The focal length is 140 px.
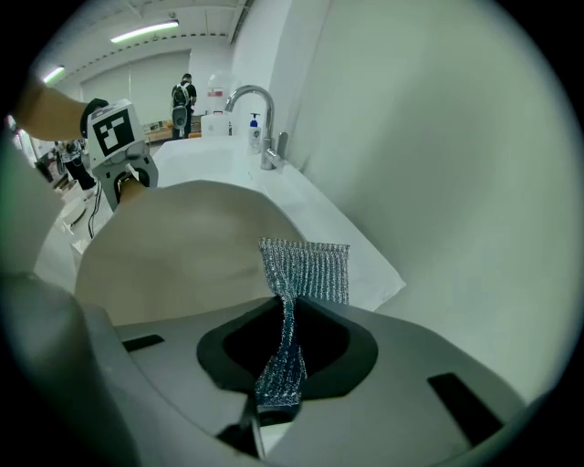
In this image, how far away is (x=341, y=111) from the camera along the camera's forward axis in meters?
0.350

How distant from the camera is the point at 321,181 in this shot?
512mm

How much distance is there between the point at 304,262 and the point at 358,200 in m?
0.350

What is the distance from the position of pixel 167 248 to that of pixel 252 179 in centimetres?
32.9

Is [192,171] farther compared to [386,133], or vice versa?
[192,171]

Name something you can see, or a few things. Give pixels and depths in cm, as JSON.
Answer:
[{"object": "scrubber", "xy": [300, 273], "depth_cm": 11.1}]

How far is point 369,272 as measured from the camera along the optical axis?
9.00 inches

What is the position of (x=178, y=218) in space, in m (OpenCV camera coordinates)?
(-0.203, -0.019, 0.208)

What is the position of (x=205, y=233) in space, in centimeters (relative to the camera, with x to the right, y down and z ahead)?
(-15.5, 0.9, 22.8)

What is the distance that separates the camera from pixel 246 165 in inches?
19.43

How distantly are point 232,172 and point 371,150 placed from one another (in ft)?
2.028

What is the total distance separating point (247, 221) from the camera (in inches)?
9.23

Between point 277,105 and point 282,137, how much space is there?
1.146 feet

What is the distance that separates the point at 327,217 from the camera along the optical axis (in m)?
0.311

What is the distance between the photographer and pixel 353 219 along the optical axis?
0.413m

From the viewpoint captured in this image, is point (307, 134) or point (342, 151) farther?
point (307, 134)

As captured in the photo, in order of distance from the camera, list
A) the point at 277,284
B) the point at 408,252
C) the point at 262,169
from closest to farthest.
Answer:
the point at 277,284, the point at 408,252, the point at 262,169

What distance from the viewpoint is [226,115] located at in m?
1.229
